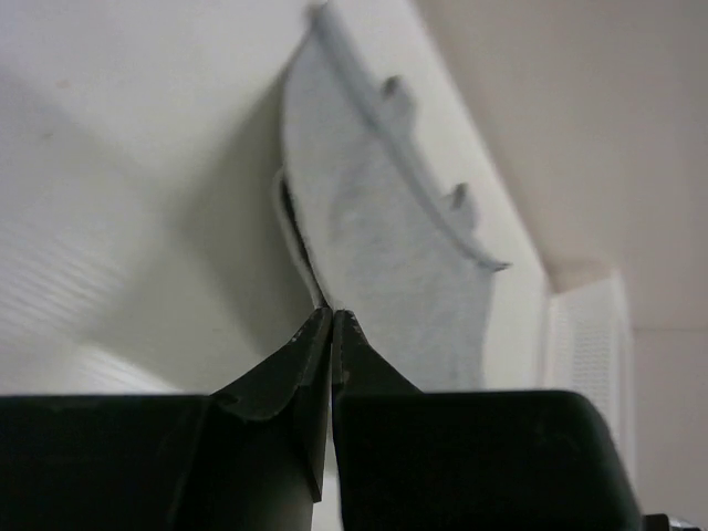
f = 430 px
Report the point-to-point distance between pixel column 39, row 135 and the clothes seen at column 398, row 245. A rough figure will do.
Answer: 28 cm
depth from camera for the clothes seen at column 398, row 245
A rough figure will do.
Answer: 39 cm
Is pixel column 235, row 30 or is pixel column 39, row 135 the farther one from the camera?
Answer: Pixel column 235, row 30
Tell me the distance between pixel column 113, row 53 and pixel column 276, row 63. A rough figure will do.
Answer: 11 cm
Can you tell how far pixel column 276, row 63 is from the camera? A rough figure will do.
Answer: 29 cm
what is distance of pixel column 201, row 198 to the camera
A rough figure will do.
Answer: 23 cm
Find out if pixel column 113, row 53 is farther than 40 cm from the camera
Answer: Nope
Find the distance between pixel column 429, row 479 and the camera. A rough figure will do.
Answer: 3 cm
